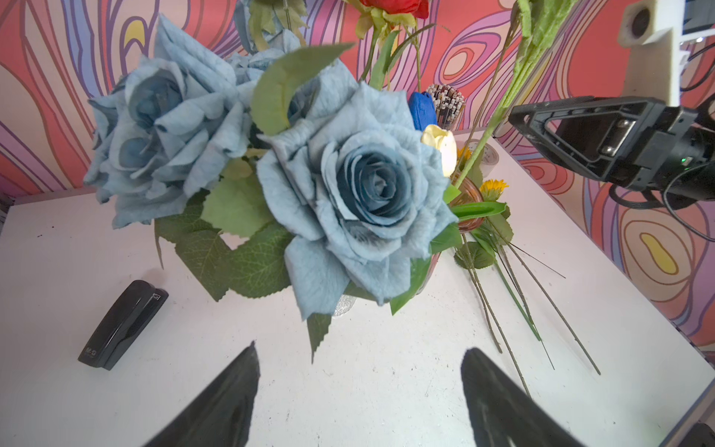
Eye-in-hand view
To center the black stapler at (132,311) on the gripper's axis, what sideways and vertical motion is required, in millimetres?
You'd move 300 mm left and 162 mm down.
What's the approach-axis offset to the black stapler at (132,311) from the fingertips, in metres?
0.182 m along the approach axis.
